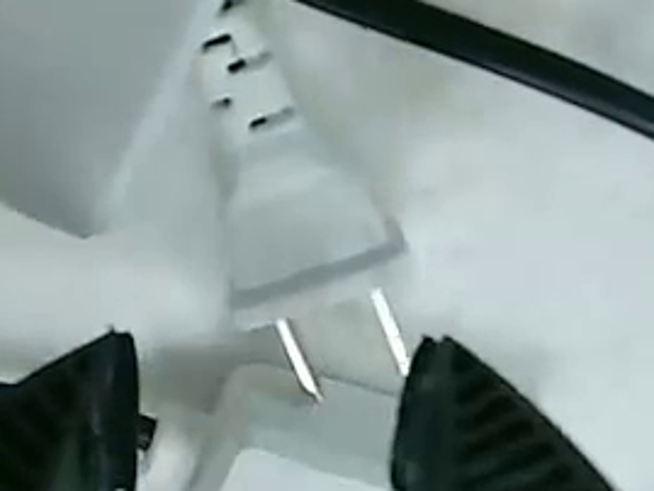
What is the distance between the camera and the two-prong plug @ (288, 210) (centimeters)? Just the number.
15.0
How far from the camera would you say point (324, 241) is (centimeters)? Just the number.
15.2
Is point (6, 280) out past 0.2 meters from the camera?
no
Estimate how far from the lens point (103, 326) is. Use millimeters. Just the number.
157
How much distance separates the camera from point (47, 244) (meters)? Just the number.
0.150
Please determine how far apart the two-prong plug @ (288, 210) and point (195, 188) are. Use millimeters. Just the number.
13
